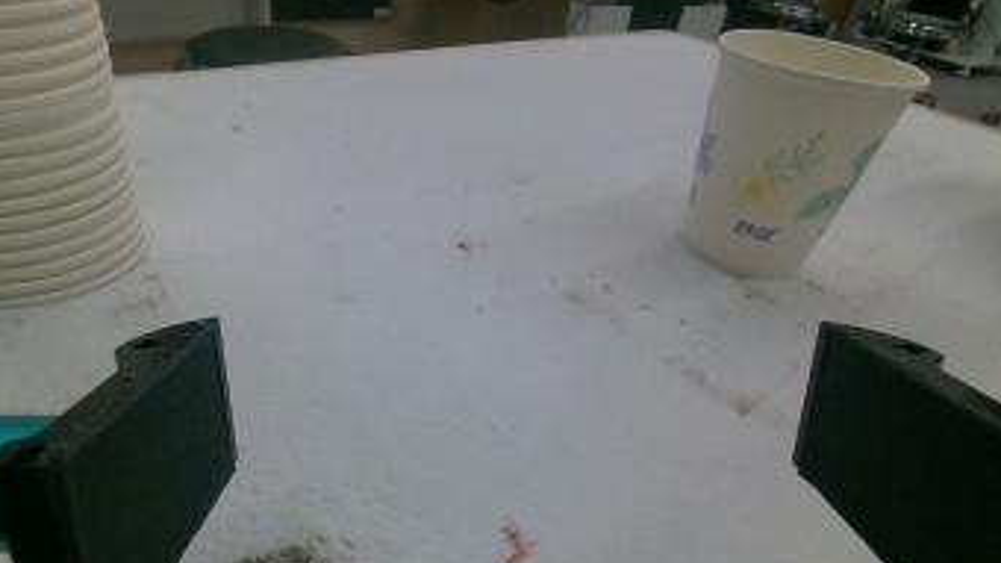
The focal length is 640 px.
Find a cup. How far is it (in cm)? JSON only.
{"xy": [814, 95], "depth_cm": 21.2}
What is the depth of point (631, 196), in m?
0.32
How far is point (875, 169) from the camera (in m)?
0.40
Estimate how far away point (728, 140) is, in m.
0.24
